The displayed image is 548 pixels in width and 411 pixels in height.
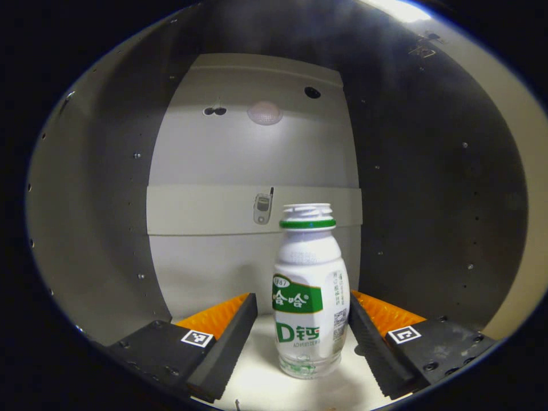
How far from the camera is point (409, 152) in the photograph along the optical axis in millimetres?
199

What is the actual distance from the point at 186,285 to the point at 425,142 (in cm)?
41.4

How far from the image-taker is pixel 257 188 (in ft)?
0.870

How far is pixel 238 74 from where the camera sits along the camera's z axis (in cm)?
26.2

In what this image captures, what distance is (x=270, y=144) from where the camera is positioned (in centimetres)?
27.3

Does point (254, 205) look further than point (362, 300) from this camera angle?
Yes

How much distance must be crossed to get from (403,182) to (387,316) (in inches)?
8.48

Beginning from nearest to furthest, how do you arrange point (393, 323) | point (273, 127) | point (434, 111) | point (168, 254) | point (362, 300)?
point (393, 323), point (362, 300), point (434, 111), point (168, 254), point (273, 127)

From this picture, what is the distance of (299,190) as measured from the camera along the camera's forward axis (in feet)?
0.923

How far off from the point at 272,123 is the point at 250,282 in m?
0.291

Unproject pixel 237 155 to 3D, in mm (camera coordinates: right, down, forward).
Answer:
(-55, -84, 261)

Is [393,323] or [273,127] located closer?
[393,323]

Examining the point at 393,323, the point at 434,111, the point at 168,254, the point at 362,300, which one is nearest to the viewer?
the point at 393,323

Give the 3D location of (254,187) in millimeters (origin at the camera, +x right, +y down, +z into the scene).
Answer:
(-28, -30, 264)

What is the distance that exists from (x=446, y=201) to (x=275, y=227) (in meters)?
0.242

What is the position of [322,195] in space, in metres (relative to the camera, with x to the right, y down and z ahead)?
(0.079, -0.019, 0.290)

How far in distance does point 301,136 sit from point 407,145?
0.174 m

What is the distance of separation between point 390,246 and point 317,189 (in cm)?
16.2

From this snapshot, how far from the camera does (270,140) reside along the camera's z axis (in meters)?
0.274

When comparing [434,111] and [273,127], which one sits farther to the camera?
[273,127]

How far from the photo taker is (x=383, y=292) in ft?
0.788

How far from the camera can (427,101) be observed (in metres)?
0.142

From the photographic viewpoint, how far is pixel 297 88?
29.0 centimetres
